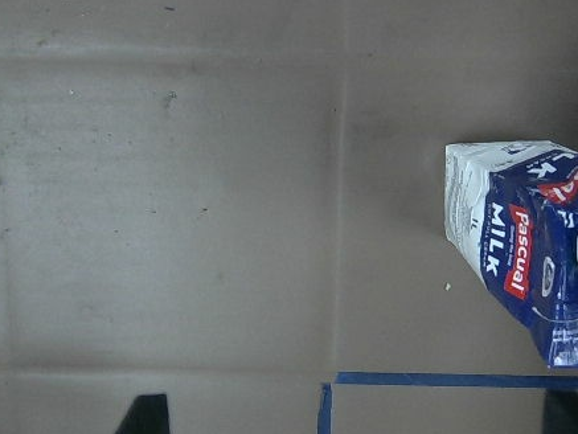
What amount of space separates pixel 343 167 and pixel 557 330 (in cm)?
21.6

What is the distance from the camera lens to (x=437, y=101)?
42.8 cm

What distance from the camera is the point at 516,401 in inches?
18.74

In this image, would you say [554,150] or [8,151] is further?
[8,151]

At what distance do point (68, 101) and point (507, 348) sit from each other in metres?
0.370

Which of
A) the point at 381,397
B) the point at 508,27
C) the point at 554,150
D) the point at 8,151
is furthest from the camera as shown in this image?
the point at 381,397

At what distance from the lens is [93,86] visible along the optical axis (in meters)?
0.433

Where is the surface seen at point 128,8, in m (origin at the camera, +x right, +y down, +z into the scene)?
(-0.110, -0.144, 0.420)

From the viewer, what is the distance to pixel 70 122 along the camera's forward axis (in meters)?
0.439

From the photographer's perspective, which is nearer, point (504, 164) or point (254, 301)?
point (504, 164)

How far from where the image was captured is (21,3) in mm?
422

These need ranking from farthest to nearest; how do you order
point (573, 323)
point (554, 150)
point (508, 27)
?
point (508, 27)
point (554, 150)
point (573, 323)

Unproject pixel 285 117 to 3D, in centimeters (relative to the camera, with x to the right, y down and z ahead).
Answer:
(-0.3, -7.1, 43.4)

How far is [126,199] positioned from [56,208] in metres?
0.052

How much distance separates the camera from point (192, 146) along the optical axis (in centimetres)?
44.0

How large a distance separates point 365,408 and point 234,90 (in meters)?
0.260

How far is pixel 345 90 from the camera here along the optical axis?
16.85 inches

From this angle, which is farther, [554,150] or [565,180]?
[554,150]

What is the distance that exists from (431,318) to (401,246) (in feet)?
0.198

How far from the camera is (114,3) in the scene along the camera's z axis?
420mm

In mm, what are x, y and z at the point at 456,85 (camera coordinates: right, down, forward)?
(118, -92, 425)

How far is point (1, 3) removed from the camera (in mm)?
423

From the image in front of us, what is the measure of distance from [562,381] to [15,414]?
0.423 meters
